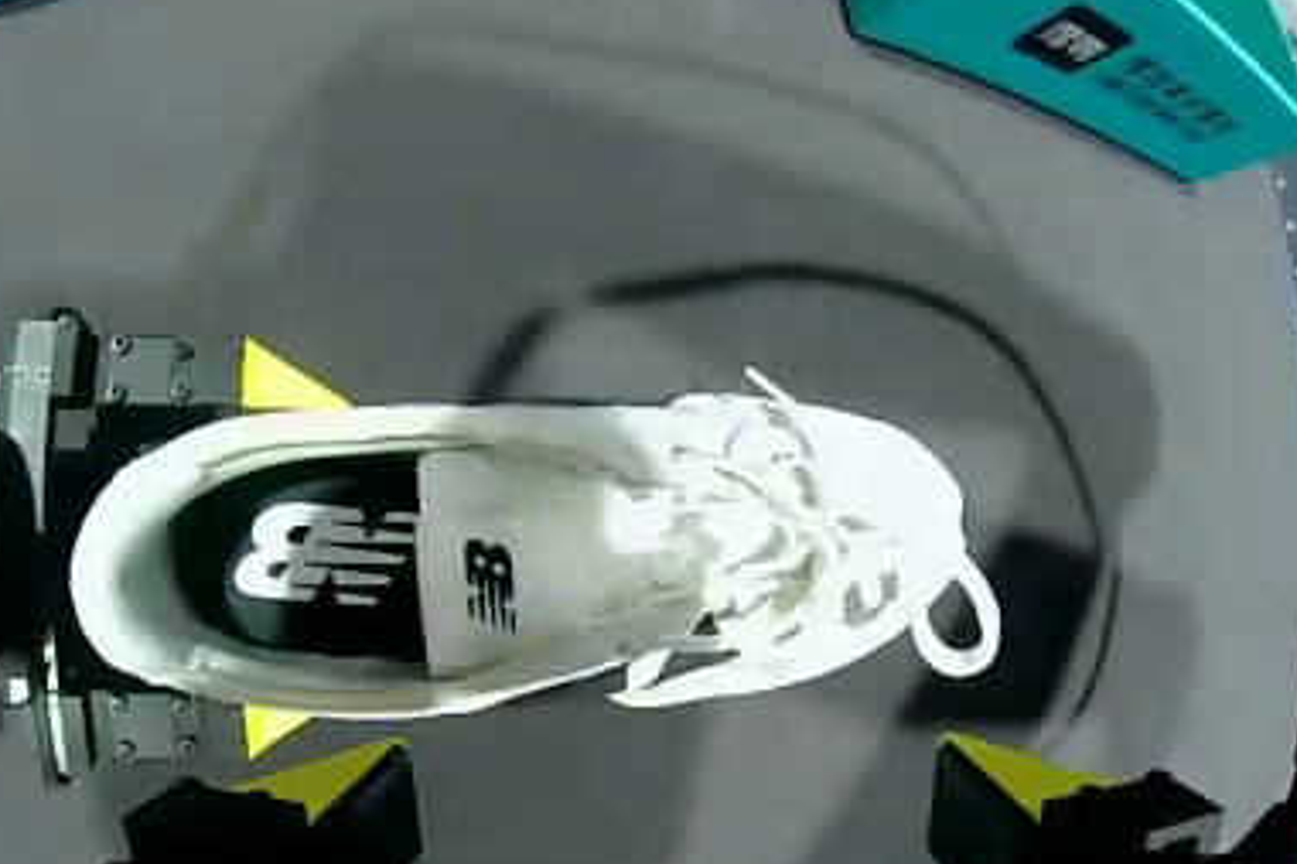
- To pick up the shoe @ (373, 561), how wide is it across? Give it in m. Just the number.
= 0.067
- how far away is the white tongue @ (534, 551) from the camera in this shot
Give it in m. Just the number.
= 0.169
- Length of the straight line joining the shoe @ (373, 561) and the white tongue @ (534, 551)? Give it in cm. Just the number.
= 6.3
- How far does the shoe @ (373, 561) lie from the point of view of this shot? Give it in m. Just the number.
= 0.200
